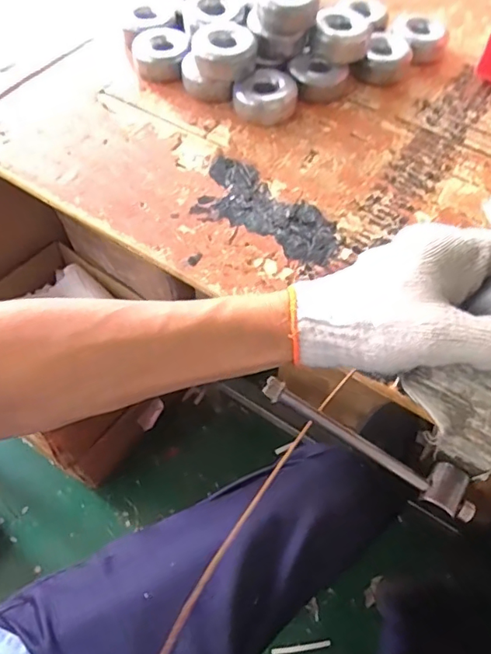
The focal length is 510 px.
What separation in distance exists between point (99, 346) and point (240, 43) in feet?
1.483

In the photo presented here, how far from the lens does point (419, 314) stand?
265mm

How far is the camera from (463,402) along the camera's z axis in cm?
28.9

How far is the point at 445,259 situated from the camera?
275 mm

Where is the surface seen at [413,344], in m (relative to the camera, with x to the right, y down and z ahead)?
(0.088, 0.009, 0.265)

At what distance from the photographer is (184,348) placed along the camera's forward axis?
0.299 meters

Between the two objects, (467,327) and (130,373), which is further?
(130,373)

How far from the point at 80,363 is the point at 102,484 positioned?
918 millimetres

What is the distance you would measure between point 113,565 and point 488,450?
36.5 centimetres

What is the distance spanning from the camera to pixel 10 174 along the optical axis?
22.09 inches

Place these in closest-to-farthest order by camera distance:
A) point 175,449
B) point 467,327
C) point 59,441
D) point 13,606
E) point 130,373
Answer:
point 467,327 → point 130,373 → point 13,606 → point 59,441 → point 175,449

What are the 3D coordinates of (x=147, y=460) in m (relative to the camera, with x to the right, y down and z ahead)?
(-0.222, 0.302, 1.146)

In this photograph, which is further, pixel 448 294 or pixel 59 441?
pixel 59 441

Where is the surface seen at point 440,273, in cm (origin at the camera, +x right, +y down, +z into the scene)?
(10.6, -2.9, 27.5)

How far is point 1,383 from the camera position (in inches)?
11.24

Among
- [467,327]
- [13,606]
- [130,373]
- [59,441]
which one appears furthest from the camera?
[59,441]

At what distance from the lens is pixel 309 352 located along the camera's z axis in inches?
11.60

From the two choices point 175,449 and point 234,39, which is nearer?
point 234,39

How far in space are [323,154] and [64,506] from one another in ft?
3.038

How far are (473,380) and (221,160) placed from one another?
376mm

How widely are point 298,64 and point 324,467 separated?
0.465 metres

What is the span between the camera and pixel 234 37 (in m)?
0.574

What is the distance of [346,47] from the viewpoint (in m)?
0.573
